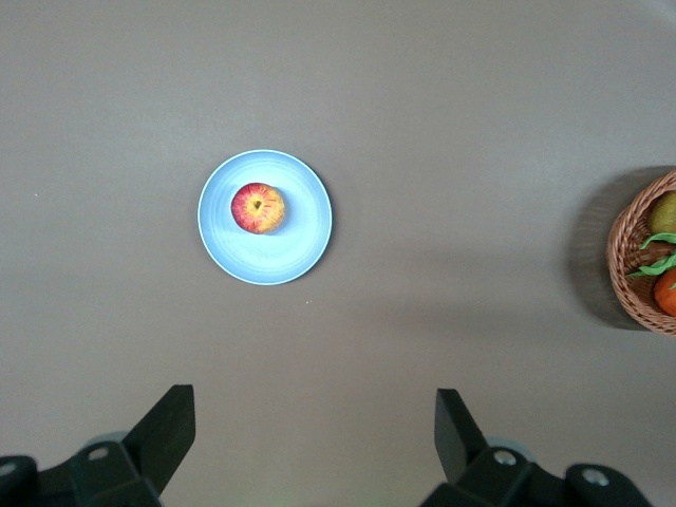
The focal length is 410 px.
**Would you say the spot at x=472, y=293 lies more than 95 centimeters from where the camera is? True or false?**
False

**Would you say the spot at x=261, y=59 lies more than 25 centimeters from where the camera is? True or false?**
True

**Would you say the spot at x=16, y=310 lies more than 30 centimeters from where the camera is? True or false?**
True

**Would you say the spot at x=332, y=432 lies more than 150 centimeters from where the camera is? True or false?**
False

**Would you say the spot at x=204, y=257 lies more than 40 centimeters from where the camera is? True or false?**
True

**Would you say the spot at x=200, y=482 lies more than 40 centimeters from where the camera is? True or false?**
True

